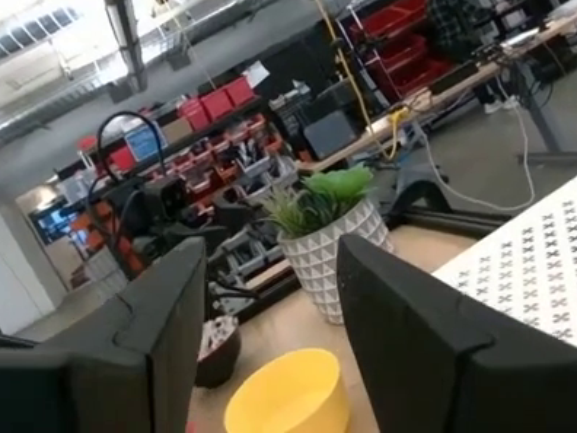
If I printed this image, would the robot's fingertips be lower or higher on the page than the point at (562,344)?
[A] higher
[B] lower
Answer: A
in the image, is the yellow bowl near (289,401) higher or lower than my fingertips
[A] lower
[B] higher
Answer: A
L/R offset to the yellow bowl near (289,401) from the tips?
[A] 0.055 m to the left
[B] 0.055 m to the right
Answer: B
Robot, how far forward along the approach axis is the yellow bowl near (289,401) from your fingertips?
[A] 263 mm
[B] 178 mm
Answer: A
